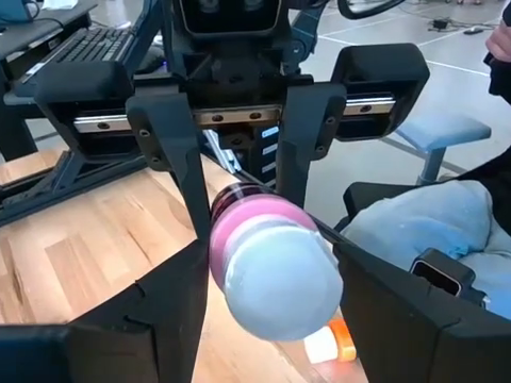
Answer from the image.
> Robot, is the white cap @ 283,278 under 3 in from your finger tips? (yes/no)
yes
